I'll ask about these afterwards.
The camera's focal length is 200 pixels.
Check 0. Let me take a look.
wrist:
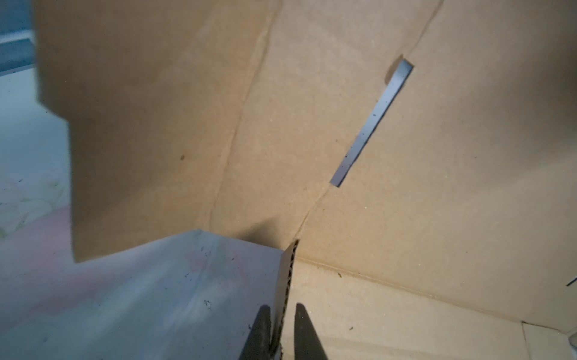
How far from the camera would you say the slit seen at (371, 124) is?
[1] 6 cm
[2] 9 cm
[2]
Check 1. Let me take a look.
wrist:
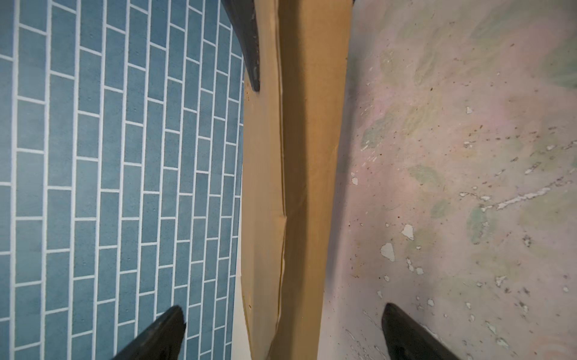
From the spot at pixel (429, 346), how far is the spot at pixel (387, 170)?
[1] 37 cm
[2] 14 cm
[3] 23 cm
[3]
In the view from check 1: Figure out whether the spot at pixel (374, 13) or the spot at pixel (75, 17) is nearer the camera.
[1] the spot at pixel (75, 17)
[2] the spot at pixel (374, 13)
[2]
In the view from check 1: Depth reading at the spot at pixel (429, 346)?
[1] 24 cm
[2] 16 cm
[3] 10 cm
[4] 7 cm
[4]
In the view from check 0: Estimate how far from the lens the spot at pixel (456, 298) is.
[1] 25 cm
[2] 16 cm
[2]
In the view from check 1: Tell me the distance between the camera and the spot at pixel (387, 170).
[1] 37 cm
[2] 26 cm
[2]
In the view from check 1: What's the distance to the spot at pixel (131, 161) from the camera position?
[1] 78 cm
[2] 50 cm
[2]
